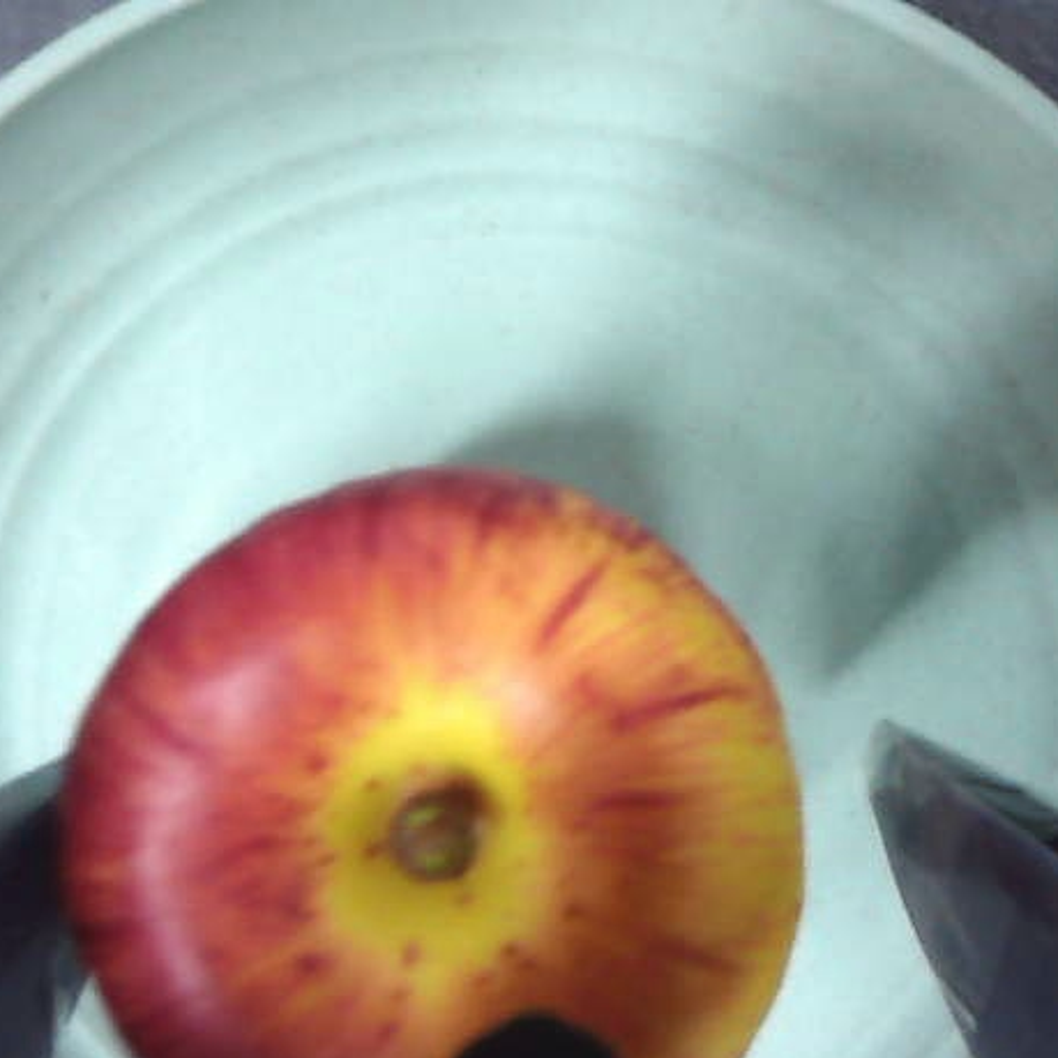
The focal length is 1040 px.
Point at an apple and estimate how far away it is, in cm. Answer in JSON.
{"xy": [432, 773], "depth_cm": 8.4}
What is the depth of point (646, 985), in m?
0.085
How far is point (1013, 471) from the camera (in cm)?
14.5
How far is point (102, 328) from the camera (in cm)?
13.0
